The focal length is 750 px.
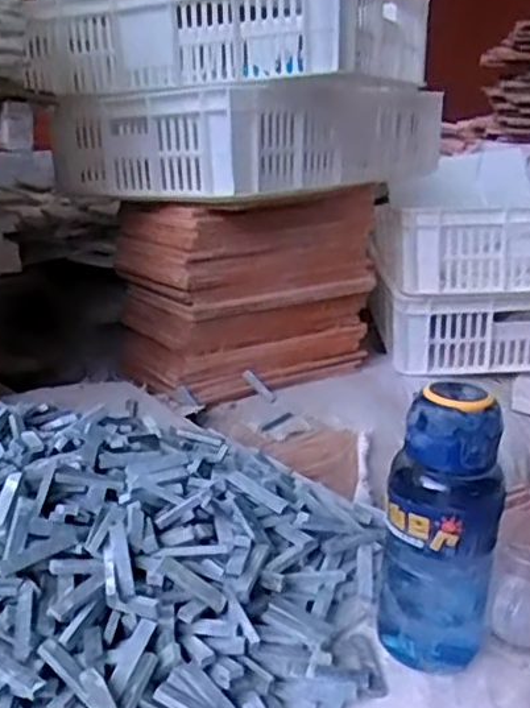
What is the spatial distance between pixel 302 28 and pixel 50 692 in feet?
2.34

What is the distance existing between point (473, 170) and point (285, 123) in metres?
0.66

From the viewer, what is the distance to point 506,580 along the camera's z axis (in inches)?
22.39

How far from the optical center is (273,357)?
1.10 metres

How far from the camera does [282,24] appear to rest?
850 mm

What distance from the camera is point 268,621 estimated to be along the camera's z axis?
59.9cm

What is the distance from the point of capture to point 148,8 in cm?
90.2

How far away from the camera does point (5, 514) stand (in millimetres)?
594

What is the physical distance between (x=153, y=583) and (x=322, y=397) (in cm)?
56.3

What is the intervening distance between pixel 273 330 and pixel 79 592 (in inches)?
23.12

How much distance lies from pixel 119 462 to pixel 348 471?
38.2 cm

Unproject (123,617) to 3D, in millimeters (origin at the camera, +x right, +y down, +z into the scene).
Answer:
(-108, 201, 568)

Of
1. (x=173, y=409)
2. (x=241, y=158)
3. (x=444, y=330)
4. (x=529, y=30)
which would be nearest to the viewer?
(x=241, y=158)

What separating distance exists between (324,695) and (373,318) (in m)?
0.85

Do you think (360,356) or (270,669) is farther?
(360,356)

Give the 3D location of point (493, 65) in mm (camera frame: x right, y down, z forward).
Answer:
(653, -825, 2142)

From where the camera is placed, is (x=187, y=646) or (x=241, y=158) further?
(x=241, y=158)

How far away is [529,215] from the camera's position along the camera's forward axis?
1.10 m

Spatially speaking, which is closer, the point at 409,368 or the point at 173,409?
the point at 173,409

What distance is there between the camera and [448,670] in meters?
0.58

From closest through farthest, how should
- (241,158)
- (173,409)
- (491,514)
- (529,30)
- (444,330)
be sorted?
1. (491,514)
2. (241,158)
3. (173,409)
4. (444,330)
5. (529,30)

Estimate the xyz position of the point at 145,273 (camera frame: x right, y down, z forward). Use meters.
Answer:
(-0.170, -0.114, 1.059)

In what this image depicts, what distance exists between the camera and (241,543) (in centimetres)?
65.9
